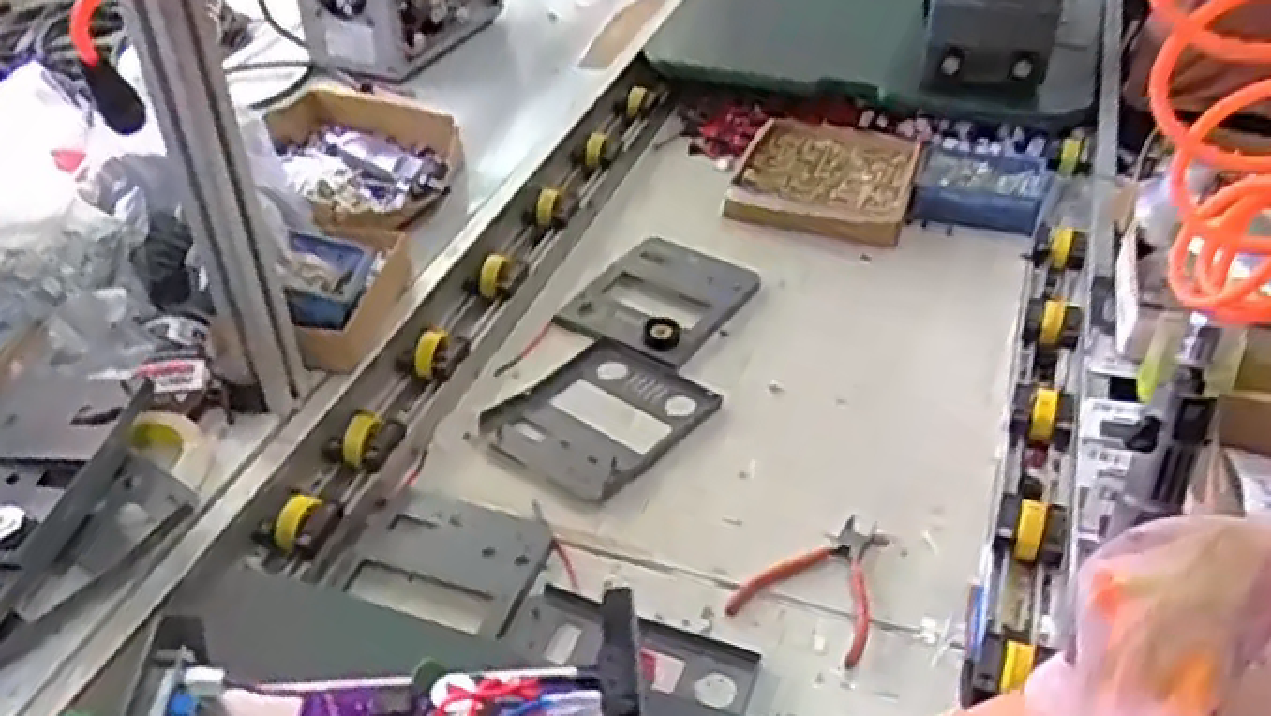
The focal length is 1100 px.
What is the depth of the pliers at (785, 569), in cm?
88.2
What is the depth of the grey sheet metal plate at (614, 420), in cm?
104.4
